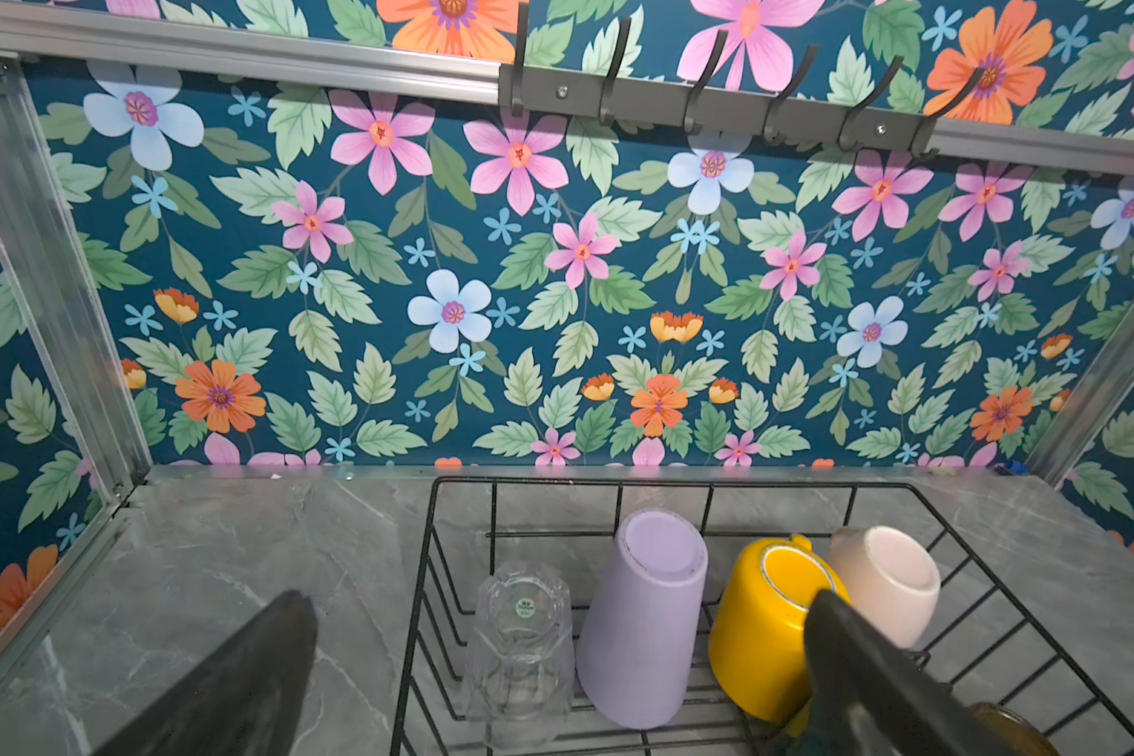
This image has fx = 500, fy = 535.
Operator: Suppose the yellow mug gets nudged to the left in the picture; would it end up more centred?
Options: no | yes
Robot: yes
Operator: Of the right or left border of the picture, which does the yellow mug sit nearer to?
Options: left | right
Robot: right
